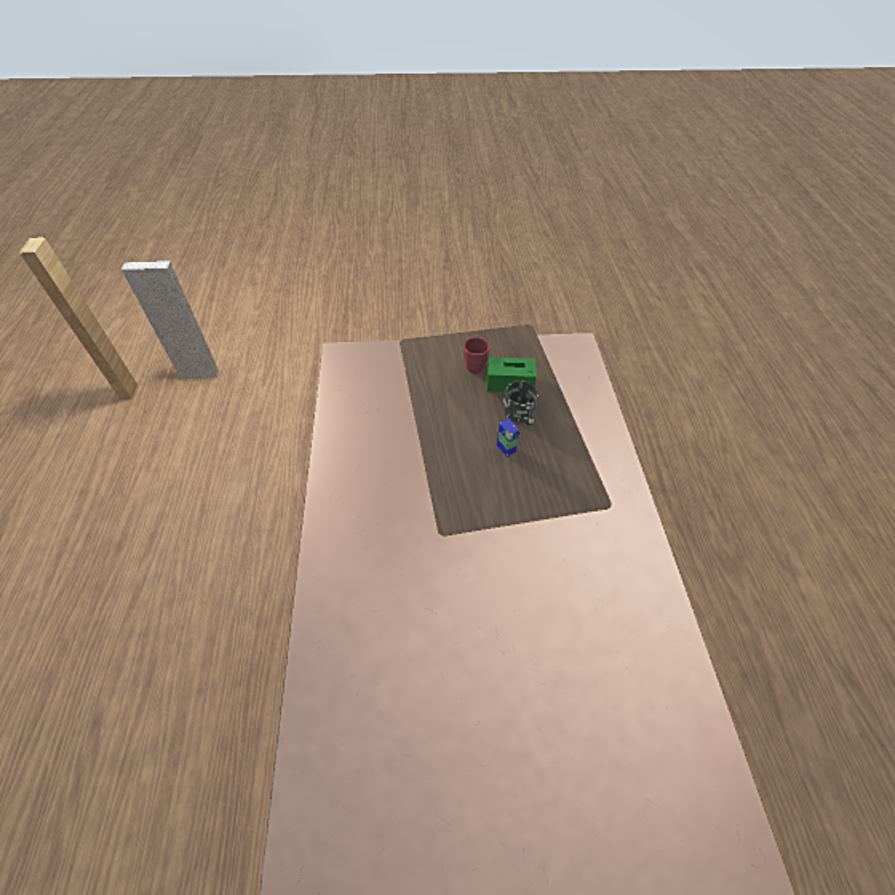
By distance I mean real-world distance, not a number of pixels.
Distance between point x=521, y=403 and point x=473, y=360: 6.2 inches
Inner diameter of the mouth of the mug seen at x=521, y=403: 2.8 inches
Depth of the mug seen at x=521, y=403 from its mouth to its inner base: 2.5 inches
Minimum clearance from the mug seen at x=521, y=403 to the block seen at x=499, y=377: 0.9 inches
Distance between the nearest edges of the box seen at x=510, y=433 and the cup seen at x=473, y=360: 8.4 inches
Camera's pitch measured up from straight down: 38 degrees
